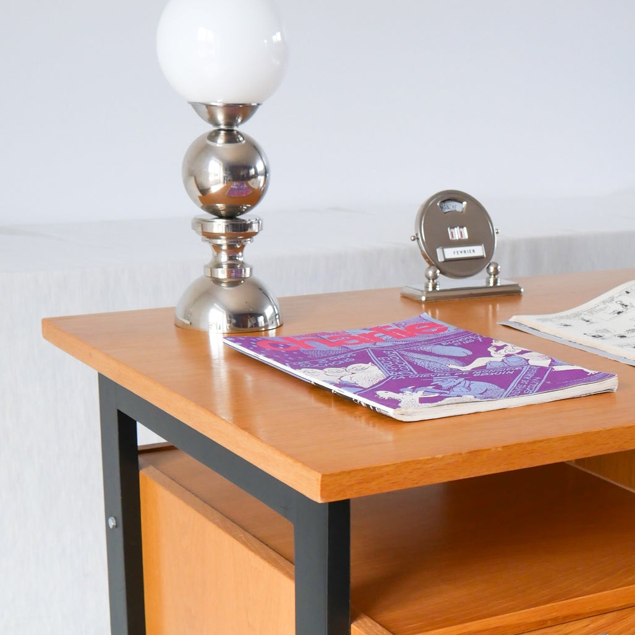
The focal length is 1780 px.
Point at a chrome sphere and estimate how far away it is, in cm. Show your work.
Position in the image: (225, 172)
Opposite edges: (211, 132), (238, 215)
Span in the image = sqrt((238 - 211)^2 + (215 - 132)^2) = 87 px
Actual span ≈ 7.9 cm
Distance from the camera = focal length * actual span / span in the image = 1780 * 7.9 / 87 = 161.6 cm
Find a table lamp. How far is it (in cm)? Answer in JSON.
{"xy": [224, 160], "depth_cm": 159.5}
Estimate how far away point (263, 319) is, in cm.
162.1
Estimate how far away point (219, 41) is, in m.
1.564
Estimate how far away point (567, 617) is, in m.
1.441
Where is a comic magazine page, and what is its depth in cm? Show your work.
Position in the image: (423, 370)
Opposite edges: (227, 345), (616, 384)
Span in the image = sqrt((616 - 227)^2 + (384 - 345)^2) = 391 px
Actual span ≈ 32.7 cm
Distance from the camera = focal length * actual span / span in the image = 1780 * 32.7 / 391 = 148.9 cm
